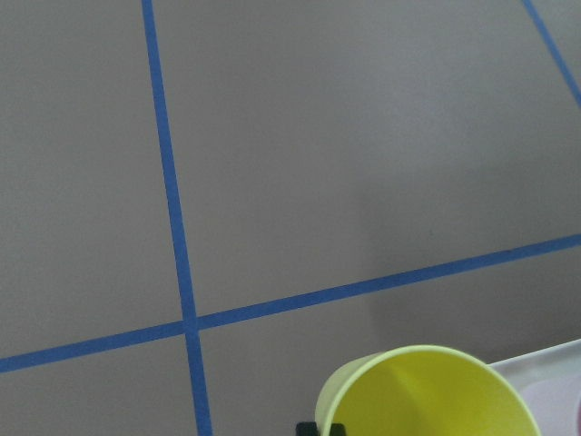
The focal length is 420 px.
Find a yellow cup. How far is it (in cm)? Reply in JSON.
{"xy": [416, 390], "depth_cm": 20.6}
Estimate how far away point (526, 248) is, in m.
0.355
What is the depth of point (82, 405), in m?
0.288
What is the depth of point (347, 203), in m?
0.357
